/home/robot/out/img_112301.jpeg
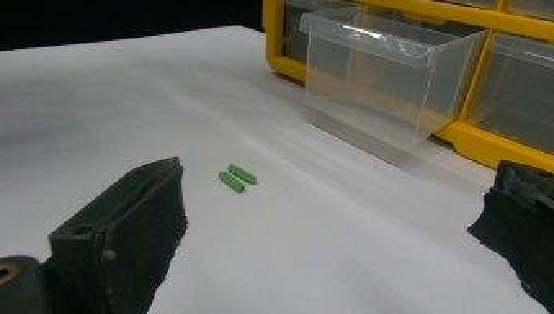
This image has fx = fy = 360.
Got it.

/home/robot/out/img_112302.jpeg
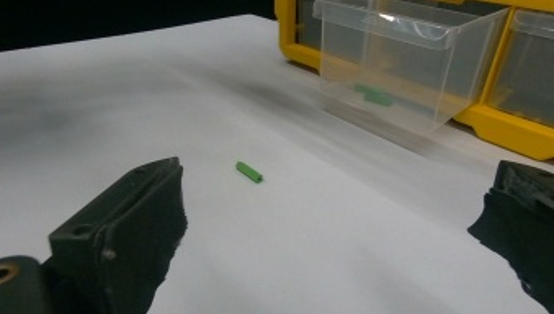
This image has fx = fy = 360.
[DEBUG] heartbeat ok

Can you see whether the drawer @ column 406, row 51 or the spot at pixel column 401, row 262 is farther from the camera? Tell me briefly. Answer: Looks like the drawer @ column 406, row 51.
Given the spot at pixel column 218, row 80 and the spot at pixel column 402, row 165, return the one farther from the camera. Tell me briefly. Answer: The spot at pixel column 218, row 80 is deeper.
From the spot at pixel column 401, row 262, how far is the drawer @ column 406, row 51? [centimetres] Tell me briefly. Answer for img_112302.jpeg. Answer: It's about 14.5 cm.
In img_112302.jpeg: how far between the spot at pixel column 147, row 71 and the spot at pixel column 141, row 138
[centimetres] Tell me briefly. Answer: About 16.4 cm apart.
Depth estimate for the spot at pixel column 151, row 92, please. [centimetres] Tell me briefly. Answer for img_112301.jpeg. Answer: Around 40.4 cm.
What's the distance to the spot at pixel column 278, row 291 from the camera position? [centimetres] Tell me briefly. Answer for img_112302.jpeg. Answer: Somewhere near 17.9 cm.
